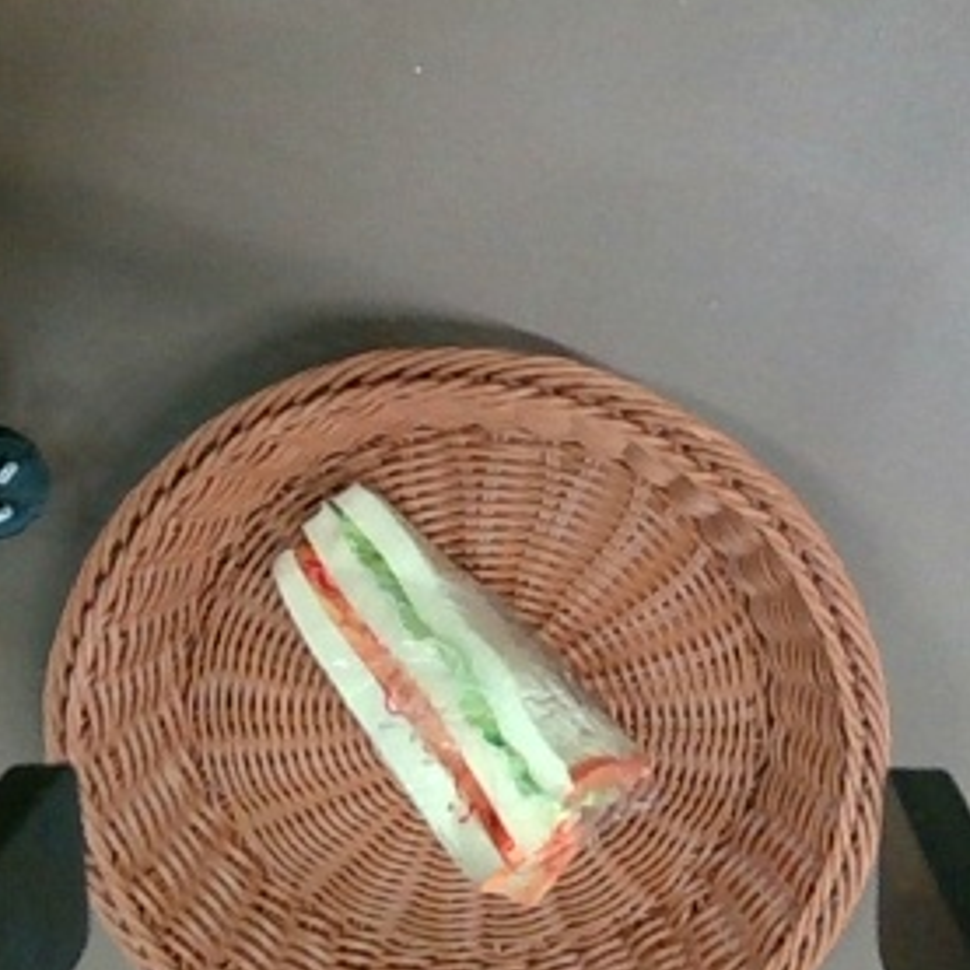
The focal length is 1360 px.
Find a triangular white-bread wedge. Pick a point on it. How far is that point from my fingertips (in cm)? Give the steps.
Where the fingertips would meet: at (493, 786), depth ≈ 16.3 cm
Triangular white-bread wedge: at (456, 695), depth ≈ 42.0 cm
Ahead = object depth − fingertip depth = 42.0 − 16.3 = 25.7 cm
Right of the fingertips ≈ -3.0 cm
Down from the fingertips ≈ 5.4 cm
Distance = √(ahead² + right² + down²) = √(25.7² + (-3.0)² + 5.4²) = 26.4 cm
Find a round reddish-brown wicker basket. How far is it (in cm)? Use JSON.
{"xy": [758, 548], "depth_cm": 46.6}
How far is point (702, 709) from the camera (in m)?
0.508
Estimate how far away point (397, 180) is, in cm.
48.5
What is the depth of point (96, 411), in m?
0.503
